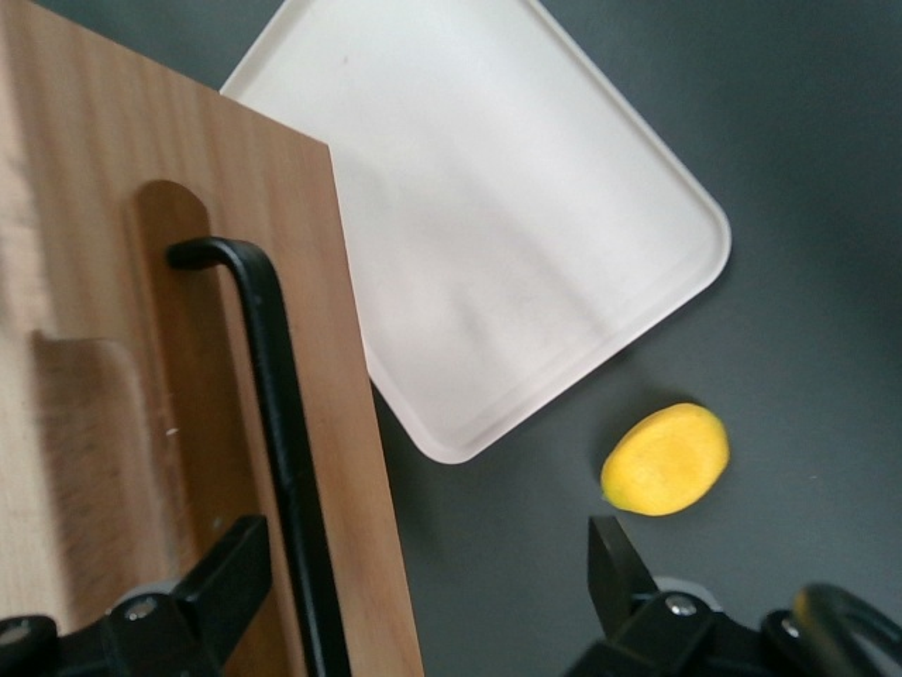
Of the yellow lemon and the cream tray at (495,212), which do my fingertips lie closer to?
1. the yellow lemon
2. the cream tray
1
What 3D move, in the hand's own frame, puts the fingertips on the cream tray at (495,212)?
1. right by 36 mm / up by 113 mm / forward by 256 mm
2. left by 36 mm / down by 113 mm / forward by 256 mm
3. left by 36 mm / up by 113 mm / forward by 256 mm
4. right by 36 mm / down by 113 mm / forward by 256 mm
1
